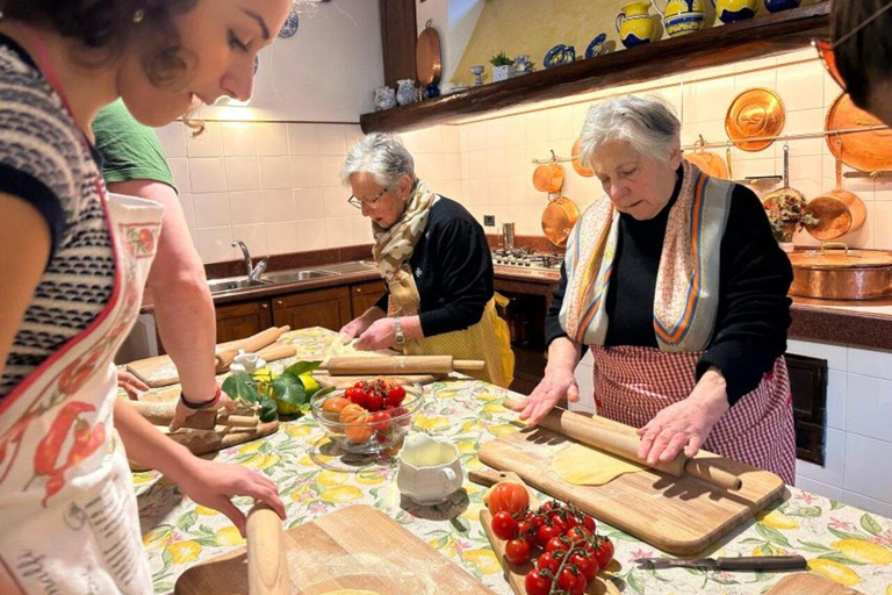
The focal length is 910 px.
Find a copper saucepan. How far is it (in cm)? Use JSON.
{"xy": [836, 210], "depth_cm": 344.1}
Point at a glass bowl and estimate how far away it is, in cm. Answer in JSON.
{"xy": [369, 422], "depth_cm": 191.1}
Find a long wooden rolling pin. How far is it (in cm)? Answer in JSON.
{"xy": [630, 446], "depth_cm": 178.1}
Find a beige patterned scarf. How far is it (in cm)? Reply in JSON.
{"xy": [671, 277], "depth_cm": 215.5}
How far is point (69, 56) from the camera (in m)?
0.99
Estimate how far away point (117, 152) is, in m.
1.79
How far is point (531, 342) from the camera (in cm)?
431.0
